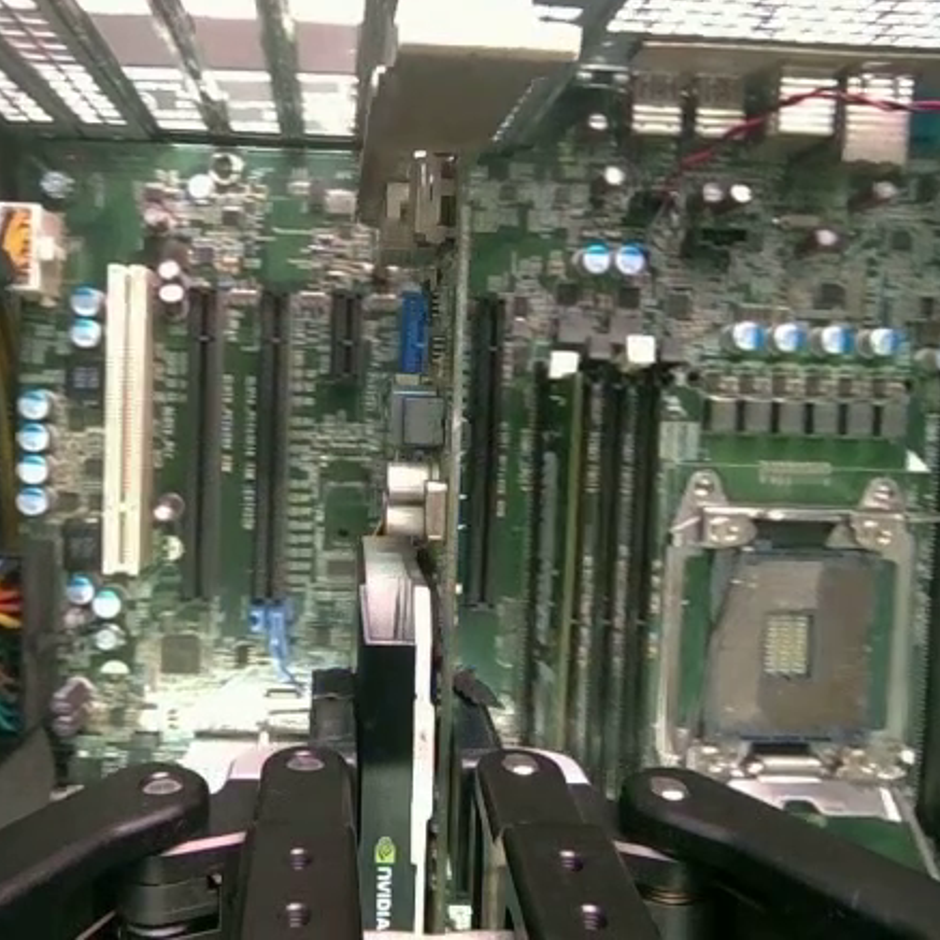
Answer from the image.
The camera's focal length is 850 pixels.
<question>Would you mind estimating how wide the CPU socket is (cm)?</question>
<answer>7.8 centimetres.</answer>
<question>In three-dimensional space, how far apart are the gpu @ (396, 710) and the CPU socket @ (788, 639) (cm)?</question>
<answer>17.3 centimetres.</answer>
